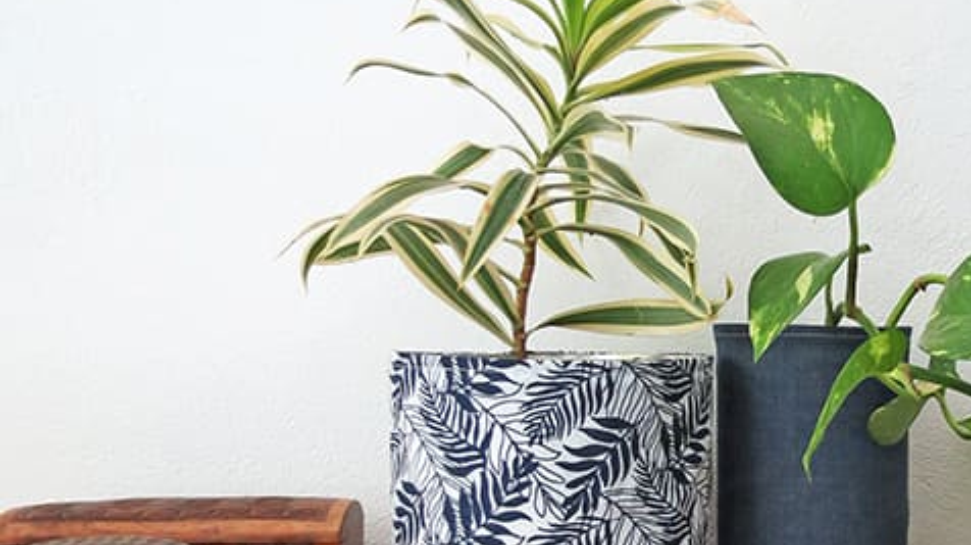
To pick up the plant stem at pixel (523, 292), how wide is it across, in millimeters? 5 millimeters.
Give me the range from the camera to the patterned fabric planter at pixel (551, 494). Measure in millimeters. 922 millimeters.
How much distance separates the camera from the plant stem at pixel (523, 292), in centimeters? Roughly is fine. 95 centimeters.
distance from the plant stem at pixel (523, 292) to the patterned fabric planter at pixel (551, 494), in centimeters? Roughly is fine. 9 centimeters.
